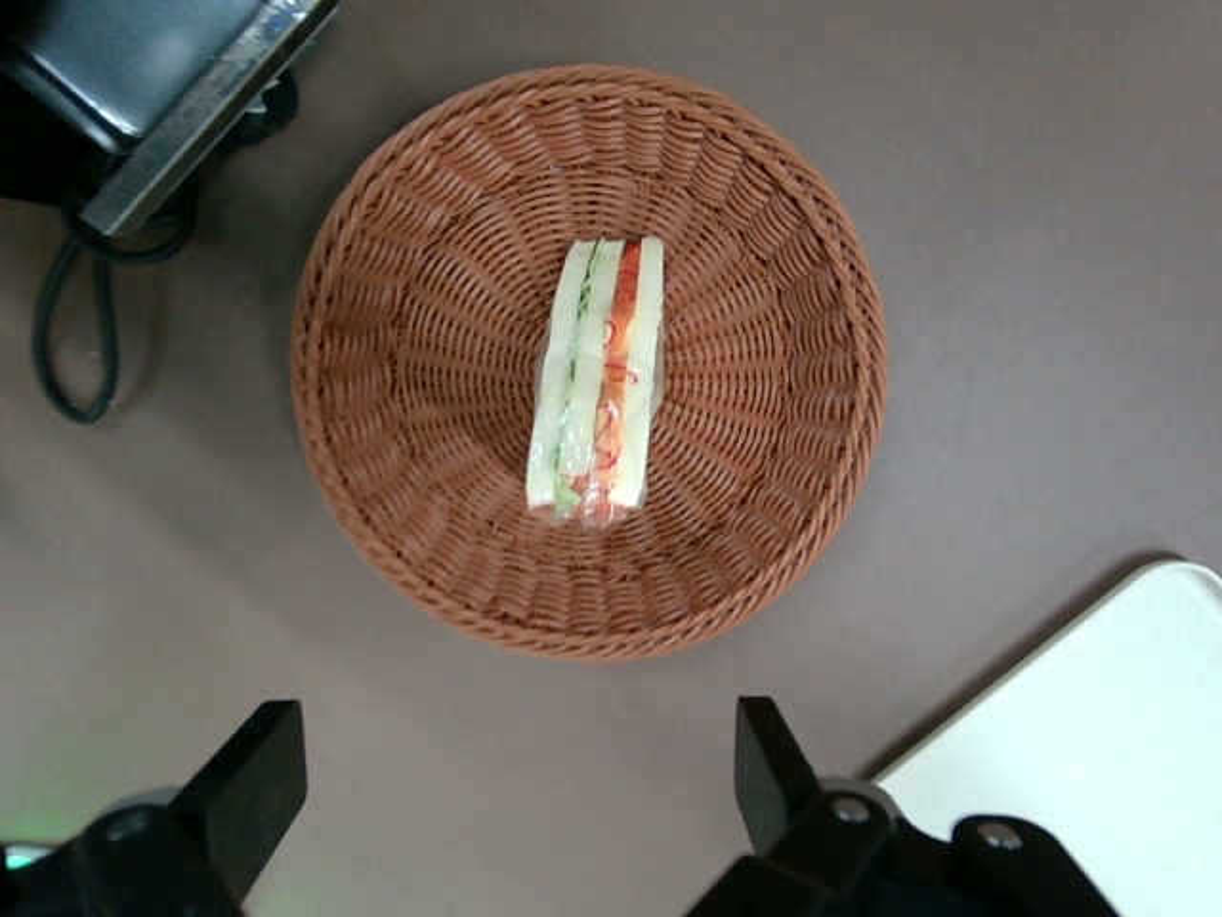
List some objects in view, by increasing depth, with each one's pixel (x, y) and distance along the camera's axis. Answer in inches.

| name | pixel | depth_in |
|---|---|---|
| wrapped sandwich | [600, 377] | 12.8 |
| brown wicker basket | [426, 287] | 15.6 |
| white tray | [1106, 738] | 18.2 |

